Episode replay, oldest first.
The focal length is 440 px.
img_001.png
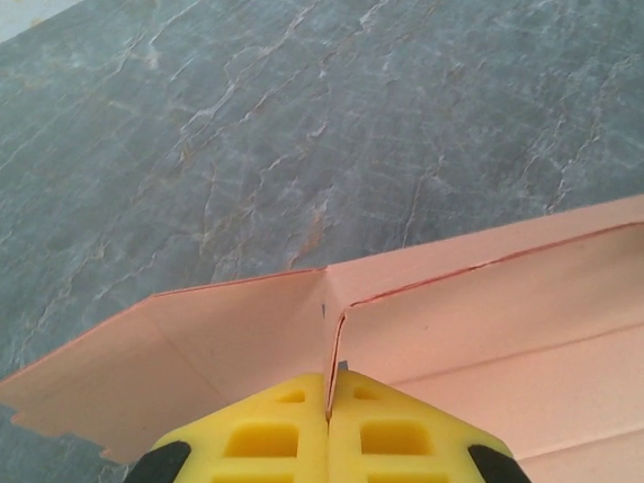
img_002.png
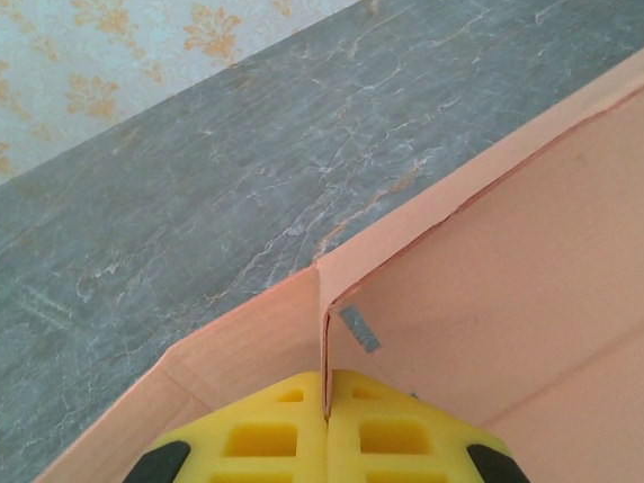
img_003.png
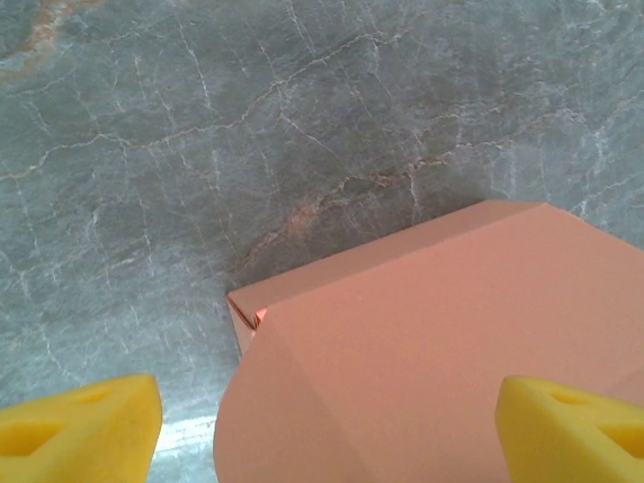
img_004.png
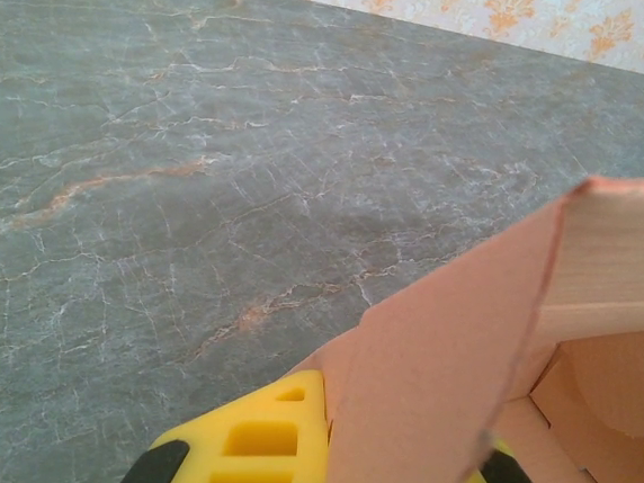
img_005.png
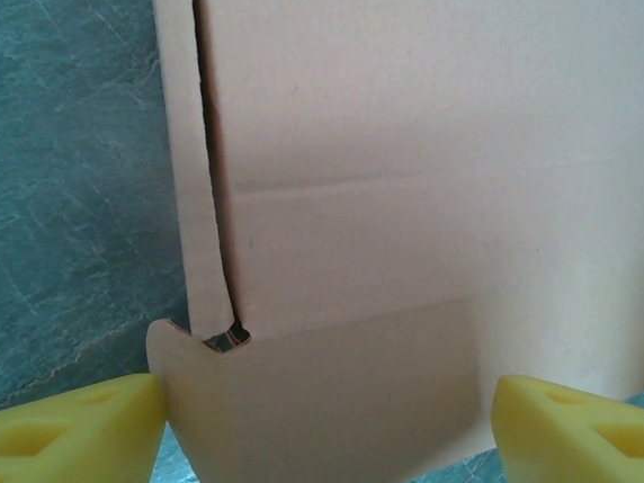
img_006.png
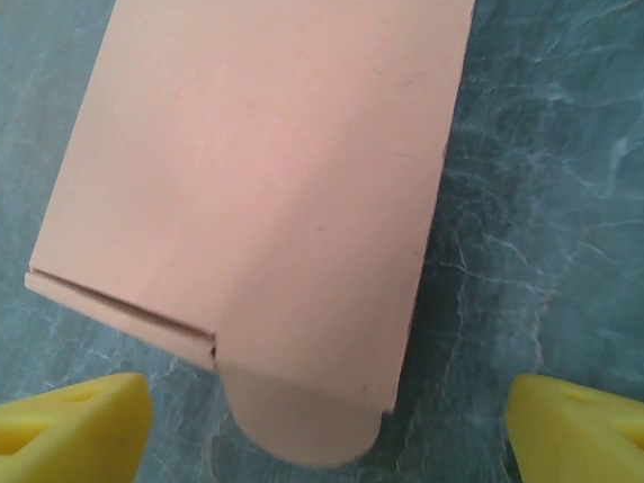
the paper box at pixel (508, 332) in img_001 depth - 0.174 m.
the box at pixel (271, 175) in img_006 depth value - 0.105 m.
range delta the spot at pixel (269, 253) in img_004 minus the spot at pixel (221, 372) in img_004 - 0.044 m.
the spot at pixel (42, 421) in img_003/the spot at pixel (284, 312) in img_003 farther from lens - The spot at pixel (284, 312) in img_003.
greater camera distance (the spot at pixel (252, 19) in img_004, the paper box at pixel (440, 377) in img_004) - The spot at pixel (252, 19) in img_004.
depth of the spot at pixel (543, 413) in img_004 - 0.167 m.
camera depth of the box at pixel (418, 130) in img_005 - 0.091 m.
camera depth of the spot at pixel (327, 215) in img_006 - 0.096 m.
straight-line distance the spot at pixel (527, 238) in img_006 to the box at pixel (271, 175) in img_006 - 0.063 m.
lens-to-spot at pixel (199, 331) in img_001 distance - 0.121 m.
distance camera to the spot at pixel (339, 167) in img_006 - 0.097 m.
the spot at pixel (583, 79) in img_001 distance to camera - 0.254 m.
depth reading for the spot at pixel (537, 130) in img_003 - 0.251 m.
